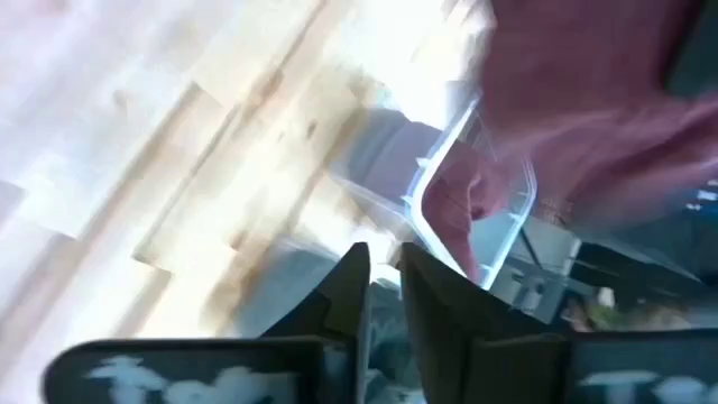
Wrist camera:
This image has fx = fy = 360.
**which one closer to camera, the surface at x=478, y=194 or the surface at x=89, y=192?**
the surface at x=89, y=192

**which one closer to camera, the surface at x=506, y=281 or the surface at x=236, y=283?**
the surface at x=236, y=283

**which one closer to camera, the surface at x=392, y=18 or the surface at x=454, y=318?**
the surface at x=454, y=318

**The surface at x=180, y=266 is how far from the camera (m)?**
0.346 m

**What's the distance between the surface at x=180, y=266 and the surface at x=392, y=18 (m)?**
0.369 m

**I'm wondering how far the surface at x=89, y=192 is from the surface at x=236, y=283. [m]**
0.168 m

